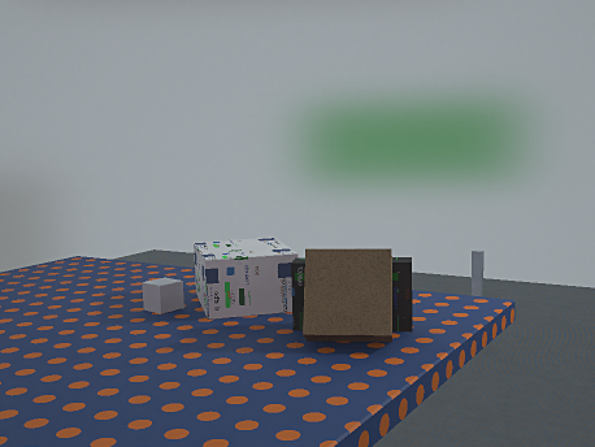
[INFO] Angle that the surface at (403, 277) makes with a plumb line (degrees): 0
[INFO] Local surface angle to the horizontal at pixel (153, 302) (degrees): 90
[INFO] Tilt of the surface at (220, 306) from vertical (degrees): 0
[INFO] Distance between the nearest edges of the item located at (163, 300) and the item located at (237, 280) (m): 0.02
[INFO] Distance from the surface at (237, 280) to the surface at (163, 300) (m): 0.11
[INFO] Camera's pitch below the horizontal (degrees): 8
